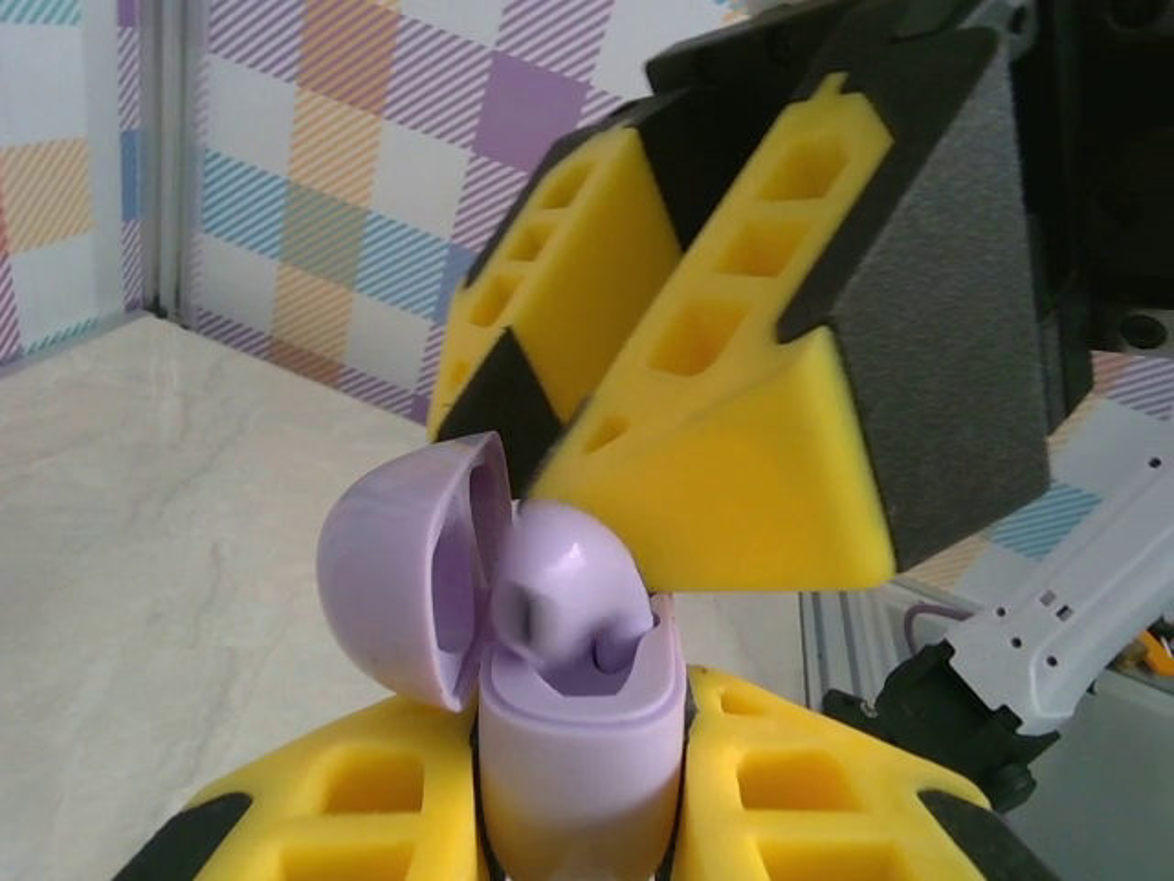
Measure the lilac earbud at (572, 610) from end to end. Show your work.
True size ≈ 1.6 cm
Endpoints: (555, 674), (596, 522)
Apparent size = √((596 - 555)² + (674 - 522)²) = 157 px
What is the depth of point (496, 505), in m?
0.093
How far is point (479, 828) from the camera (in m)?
0.069
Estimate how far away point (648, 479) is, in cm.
7.7
